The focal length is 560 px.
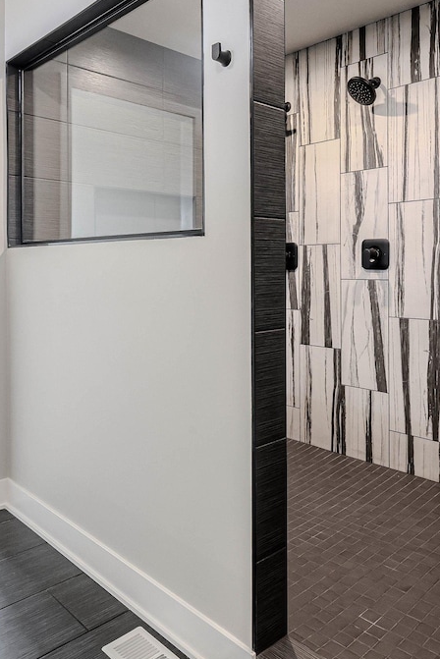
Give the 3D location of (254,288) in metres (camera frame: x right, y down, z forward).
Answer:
(0.09, -0.11, 1.42)

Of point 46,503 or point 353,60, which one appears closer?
point 46,503

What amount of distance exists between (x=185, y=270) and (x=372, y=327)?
1.59 m

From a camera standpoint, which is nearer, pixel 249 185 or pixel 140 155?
pixel 249 185

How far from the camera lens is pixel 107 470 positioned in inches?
81.8

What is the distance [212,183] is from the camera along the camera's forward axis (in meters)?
1.53

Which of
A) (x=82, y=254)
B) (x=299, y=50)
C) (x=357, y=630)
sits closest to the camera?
(x=357, y=630)

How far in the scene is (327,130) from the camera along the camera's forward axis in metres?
3.08

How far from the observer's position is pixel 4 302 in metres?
2.74

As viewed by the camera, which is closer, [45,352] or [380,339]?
[45,352]

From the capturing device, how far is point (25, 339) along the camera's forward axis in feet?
8.54

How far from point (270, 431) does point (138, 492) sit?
65 centimetres

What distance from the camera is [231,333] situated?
150cm

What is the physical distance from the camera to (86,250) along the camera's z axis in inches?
82.9

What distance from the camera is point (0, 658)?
174 centimetres

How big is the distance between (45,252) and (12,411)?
0.84 metres

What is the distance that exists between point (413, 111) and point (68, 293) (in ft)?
6.10

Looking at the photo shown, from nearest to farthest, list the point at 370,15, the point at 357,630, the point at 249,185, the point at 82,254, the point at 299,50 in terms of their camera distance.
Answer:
the point at 249,185, the point at 357,630, the point at 82,254, the point at 370,15, the point at 299,50

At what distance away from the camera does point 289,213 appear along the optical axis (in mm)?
3387

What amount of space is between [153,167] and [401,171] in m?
1.48

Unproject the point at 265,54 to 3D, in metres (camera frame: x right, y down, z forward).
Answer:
(0.12, -0.71, 1.41)

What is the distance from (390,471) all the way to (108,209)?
1.94 m

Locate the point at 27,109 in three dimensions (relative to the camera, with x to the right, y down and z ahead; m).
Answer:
(-0.90, -1.02, 2.60)
